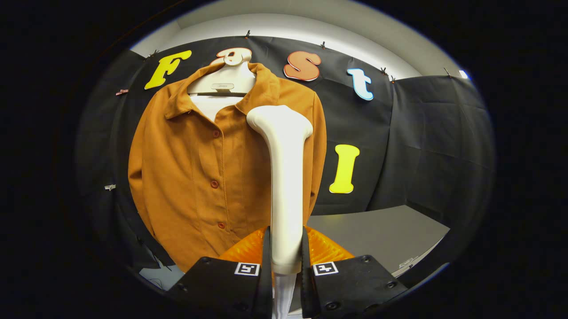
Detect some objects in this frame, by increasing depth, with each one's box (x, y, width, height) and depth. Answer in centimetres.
- orange button-up shirt: [128, 63, 199, 209], 22.8 cm
- white clothes hanger: [187, 52, 69, 45], 23.0 cm
- blue foam letter: [347, 68, 26, 33], 67.2 cm
- yellow foam letter: [329, 144, 31, 50], 75.5 cm

